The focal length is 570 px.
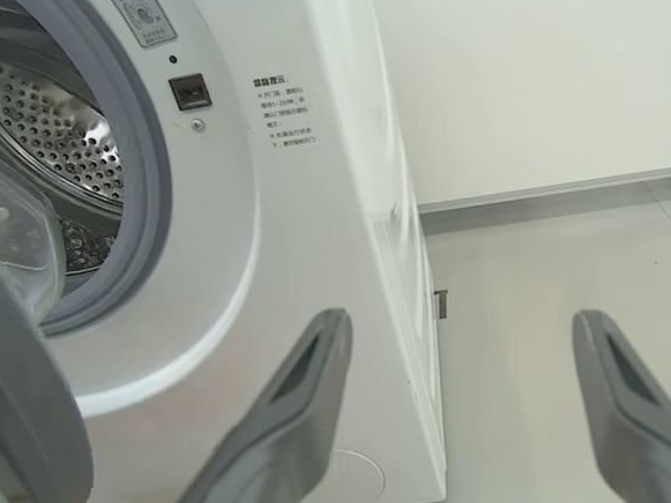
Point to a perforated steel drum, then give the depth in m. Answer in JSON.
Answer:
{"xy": [37, 127], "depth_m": 0.764}

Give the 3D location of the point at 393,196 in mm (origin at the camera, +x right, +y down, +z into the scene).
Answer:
(54, -50, 531)

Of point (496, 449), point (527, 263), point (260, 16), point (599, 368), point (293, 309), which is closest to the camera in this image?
point (599, 368)

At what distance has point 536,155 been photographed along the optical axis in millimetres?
957

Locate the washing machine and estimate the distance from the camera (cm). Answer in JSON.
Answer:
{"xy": [280, 242], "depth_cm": 40.6}

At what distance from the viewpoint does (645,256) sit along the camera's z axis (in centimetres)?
85.4

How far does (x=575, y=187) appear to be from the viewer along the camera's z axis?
3.213 feet

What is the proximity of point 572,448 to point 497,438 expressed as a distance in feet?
0.278

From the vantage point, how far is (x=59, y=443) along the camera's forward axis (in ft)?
0.780

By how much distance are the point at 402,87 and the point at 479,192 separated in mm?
233

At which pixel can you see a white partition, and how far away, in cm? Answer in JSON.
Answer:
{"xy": [579, 22], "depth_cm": 83.3}

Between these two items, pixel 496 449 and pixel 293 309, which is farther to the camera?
pixel 496 449

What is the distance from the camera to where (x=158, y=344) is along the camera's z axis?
48.4 centimetres

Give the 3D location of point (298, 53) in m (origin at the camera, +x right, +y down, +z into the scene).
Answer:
(-0.020, -0.114, 0.342)

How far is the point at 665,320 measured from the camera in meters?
0.719

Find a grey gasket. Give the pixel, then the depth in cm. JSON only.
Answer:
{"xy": [147, 150], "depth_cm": 39.9}

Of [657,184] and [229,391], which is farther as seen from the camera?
[657,184]

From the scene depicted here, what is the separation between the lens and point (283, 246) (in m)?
0.408

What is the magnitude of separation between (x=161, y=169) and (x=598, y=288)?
0.666 metres

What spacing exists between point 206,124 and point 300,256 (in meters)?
0.106

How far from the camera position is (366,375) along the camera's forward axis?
462 mm
